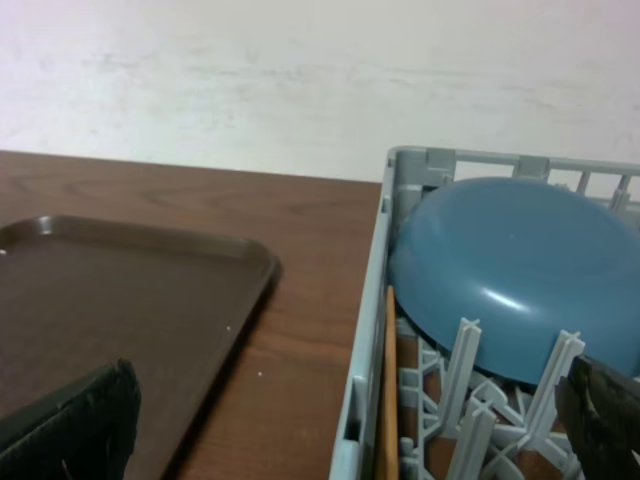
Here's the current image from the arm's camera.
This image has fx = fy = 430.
how far do I still have to push forward to be even with the brown serving tray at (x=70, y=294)
25 cm
Q: lateral offset of the brown serving tray from the end effector's fingertips.
left: 24 cm
